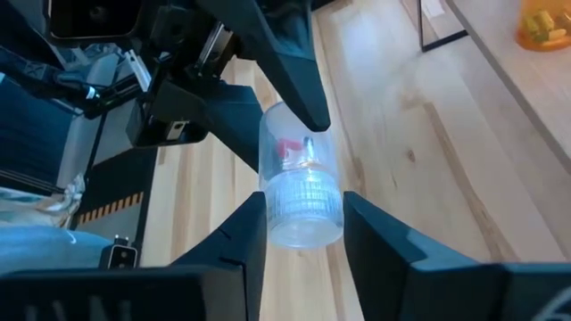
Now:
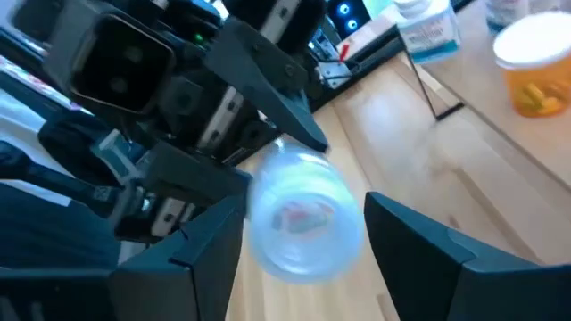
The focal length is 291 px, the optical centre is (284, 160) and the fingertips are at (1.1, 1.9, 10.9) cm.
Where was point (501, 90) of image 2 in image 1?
[510, 14]
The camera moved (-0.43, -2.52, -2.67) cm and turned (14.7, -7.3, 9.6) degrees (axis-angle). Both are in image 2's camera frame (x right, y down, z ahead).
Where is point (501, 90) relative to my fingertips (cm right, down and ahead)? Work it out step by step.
In image 1: (510, 14)
Lens distortion: small
Without the rotation = (510, 14) rotated by (-14.7, 7.3, -9.6) degrees = (523, 51)
Disparity in y = 51 - 90 = -39 px
Pixels from centre = 51 - 160 = -109 px
Depth = (focal length * move down - pixels from centre * move ahead) / disparity = (291 * (-2.52) - (-109) * (-2.67)) / (-39) = (-733.32 - 291.03) / (-39) = -1024.35 / (-39) = 26.3 cm
Right of the camera: about 20.0 cm
Down from the camera: about -6.4 cm
From the fingertips = (right, down, depth) - fingertips = (20.0, -6.4, 26.3) - (1.1, 1.9, 10.9) = (18.9, -8.3, 15.4) cm
If I closed now, would that point be between the fingertips? no
